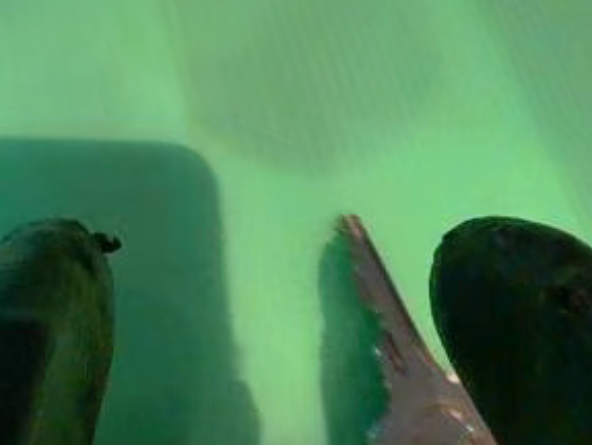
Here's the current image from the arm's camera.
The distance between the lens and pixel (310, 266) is 5.5 inches.
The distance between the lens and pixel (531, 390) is 3.3 inches.
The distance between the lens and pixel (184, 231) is 5.3 inches.
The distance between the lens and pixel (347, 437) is 5.1 inches.
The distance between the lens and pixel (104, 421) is 4.7 inches.
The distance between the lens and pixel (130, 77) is 5.6 inches.
